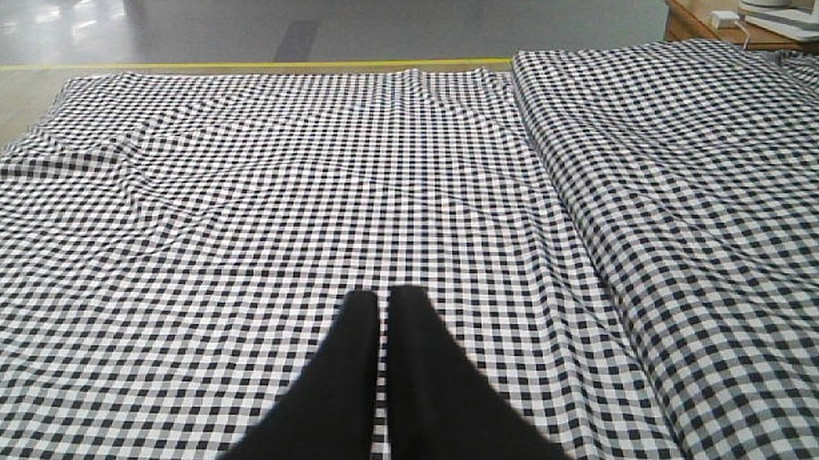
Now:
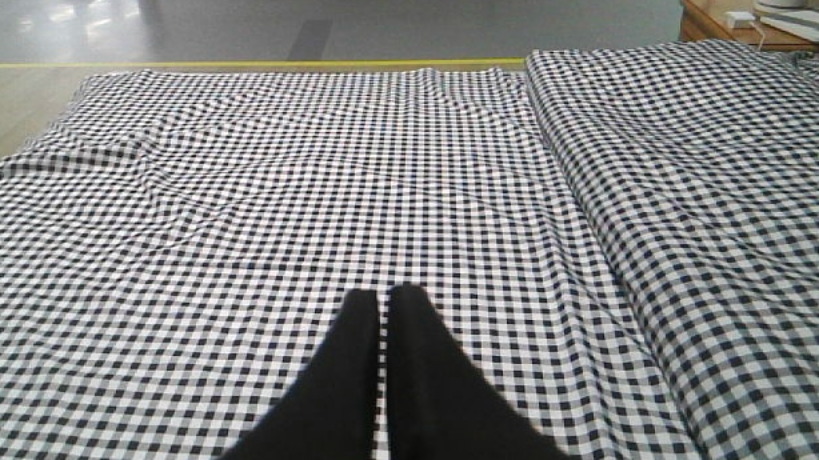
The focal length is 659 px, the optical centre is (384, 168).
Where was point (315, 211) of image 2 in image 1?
[299, 215]
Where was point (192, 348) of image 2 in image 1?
[172, 357]
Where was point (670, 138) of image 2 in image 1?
[655, 138]
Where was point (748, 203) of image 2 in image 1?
[733, 204]
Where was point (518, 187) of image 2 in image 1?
[503, 189]
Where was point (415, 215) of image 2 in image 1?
[400, 218]
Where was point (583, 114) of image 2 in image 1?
[569, 114]
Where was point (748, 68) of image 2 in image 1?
[733, 68]
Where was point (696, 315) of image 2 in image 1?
[681, 318]
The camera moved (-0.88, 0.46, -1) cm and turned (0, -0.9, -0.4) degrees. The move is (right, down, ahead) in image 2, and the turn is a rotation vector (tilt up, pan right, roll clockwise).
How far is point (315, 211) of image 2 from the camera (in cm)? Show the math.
Same point in image 1: (299, 215)
Lens distortion: small
Without the rotation = (299, 215) rotated by (0, 0.9, 0.4) degrees = (309, 214)
Disparity in x = 309 − 315 = -6 px, too small to triangulate
Depth ≈ 98.1 cm
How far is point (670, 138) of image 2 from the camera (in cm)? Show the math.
Same point in image 1: (655, 138)
Lens distortion: small
Without the rotation = (655, 138) rotated by (0, 0.9, 0.4) degrees = (667, 140)
Disparity in x = 667 − 670 = -3 px, too small to triangulate
Depth ≈ 102.7 cm
